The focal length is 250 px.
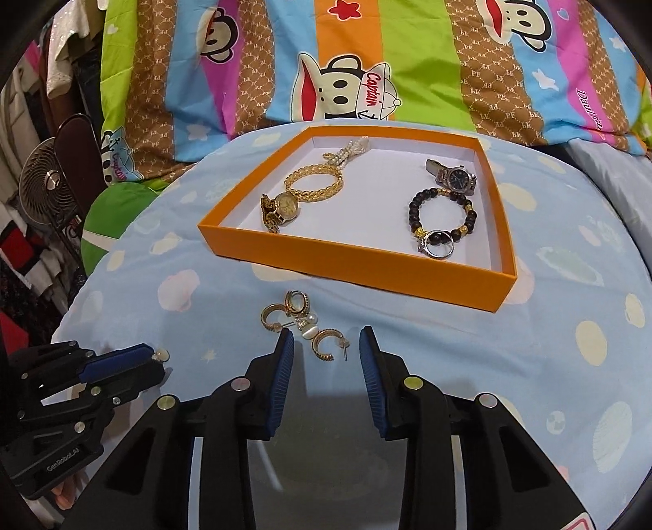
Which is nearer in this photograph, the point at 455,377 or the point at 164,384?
the point at 455,377

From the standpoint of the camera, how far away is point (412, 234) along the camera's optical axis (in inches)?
6.81

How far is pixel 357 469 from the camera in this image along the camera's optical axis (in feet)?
0.28

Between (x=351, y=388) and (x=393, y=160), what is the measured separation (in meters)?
0.23

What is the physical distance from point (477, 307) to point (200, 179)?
0.36 meters

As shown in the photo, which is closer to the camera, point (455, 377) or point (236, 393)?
point (236, 393)

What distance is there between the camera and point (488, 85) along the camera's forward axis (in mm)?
295

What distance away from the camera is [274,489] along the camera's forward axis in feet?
0.27

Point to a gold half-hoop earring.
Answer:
[324, 344]

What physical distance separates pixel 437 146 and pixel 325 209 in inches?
6.24

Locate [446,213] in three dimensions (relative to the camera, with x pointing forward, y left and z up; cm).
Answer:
(18.3, -9.5, 4.9)

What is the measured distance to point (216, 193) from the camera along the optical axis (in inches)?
10.47

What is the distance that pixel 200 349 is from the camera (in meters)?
0.14

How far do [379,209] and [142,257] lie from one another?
0.24 meters

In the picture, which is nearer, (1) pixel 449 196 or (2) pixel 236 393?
(2) pixel 236 393

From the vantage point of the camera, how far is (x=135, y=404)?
116mm

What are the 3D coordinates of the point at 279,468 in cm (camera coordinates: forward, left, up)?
(9.1, 2.2, -9.0)

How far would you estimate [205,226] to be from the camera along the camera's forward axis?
16.5 cm
